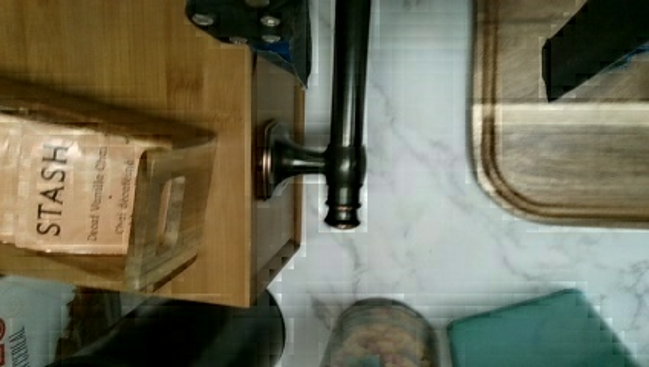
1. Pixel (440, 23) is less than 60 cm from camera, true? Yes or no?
yes
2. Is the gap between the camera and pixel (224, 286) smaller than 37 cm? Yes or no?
yes
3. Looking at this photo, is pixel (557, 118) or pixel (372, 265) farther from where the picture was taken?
pixel (372, 265)
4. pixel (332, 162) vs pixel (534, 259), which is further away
pixel (534, 259)
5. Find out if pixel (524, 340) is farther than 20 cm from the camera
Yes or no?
yes
